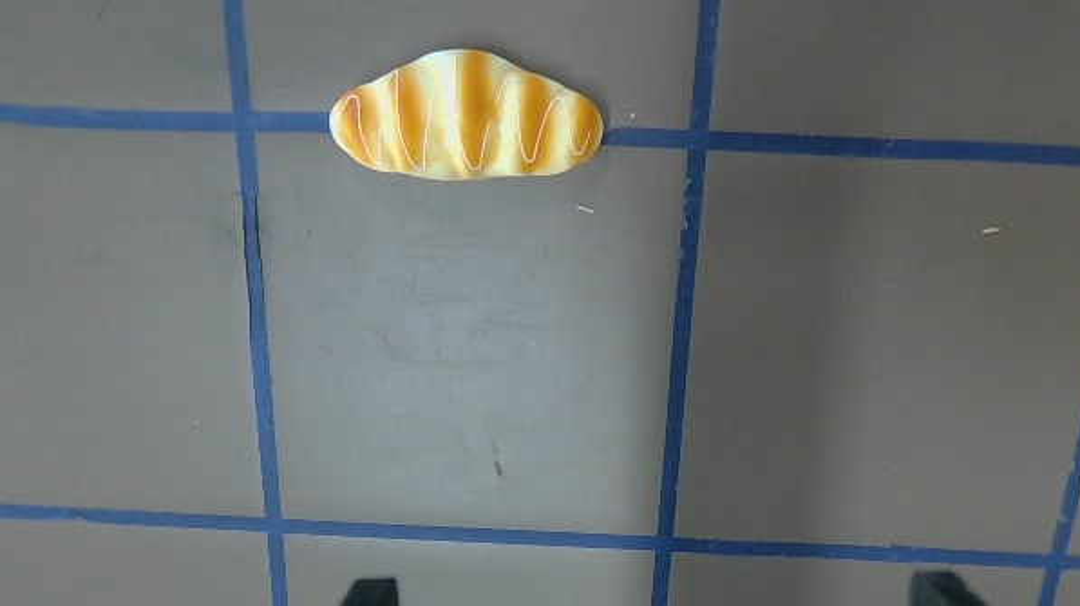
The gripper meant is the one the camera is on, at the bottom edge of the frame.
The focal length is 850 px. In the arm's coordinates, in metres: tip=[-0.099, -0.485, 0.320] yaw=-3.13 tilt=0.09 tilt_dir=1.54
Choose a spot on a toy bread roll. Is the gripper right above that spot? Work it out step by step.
Toy bread roll: pixel (453, 116)
Where the gripper would land: (629, 288)
Error right in the image ≈ -0.084 m
Error up in the image ≈ 0.091 m
Image right, in the arm's axes = (cos(yaw), sin(yaw)) = (cos(-3.13), sin(-3.13)) = (-1.000, -0.012)
Image up, in the arm's axes = (-sin(yaw), cos(yaw)) = (0.012, -1.000)
Move = error right × image right + error up × image up = -0.084 × (-1.000, -0.012) + 0.091 × (0.012, -1.000) = (0.085, -0.090) m
Goal = tip + move = (-0.099, -0.485) + (0.085, -0.090) = (-0.014, -0.575) m
Distance to move = √(0.085² + (-0.090)²) = 0.124 m
Lined up (within 0.02 m)? 0.124 ≥ 0.02, so no
